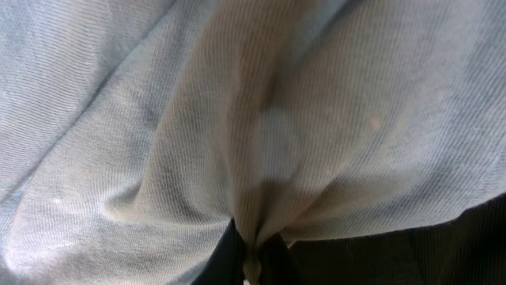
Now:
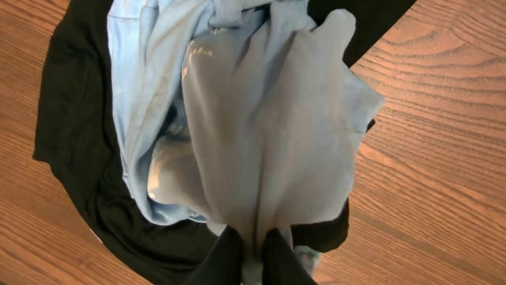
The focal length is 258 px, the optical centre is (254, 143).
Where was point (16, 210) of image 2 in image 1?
out of view
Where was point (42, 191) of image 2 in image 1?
out of view
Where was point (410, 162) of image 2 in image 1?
out of view
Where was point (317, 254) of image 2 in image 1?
out of view
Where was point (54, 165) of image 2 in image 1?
out of view
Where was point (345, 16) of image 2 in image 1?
out of view
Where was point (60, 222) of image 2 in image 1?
out of view
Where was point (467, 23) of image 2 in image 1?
out of view
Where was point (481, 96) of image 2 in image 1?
out of view
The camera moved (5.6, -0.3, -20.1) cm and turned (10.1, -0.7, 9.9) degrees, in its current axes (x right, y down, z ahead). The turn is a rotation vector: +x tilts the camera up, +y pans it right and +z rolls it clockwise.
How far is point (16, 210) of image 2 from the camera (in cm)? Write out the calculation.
Same point in image 1: out of view, so can't triangulate
Depth by eye ≈ 36.1 cm
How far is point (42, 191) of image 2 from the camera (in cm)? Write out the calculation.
Same point in image 1: out of view, so can't triangulate
Depth by eye ≈ 34.7 cm
